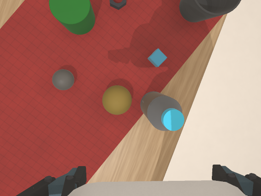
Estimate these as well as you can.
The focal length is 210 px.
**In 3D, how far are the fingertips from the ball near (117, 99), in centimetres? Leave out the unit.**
22.1

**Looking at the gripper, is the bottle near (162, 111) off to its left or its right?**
right

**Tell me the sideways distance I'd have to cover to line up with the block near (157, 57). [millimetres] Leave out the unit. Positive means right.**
32

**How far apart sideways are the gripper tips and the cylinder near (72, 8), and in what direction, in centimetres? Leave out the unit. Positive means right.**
-10.9

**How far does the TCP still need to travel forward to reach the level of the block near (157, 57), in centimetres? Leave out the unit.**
26.4

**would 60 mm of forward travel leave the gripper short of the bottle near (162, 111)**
yes

